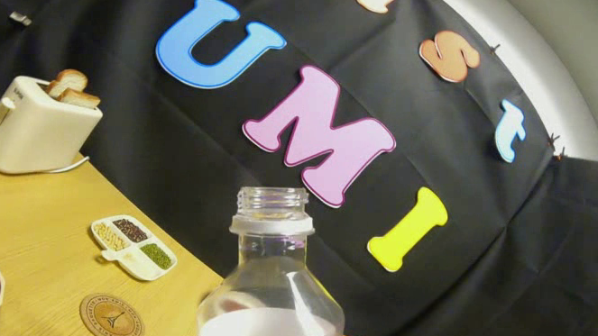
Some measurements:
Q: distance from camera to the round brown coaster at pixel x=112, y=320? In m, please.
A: approx. 0.241 meters
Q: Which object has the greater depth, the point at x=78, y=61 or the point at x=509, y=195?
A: the point at x=509, y=195
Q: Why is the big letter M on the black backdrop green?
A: The big letter M is actually pink, not green.
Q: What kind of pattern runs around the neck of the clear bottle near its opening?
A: Raised screw-thread ridges
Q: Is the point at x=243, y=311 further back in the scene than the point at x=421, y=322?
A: nope
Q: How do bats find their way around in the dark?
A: Many bats use echolocation, making high-pitched calls and listening for the echoes.
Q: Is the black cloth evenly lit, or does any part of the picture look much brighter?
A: The lighting is uneven, with a bright, washed-out area beyond the cloth at the upper right.
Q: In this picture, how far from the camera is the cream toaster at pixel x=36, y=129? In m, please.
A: approx. 0.328 meters
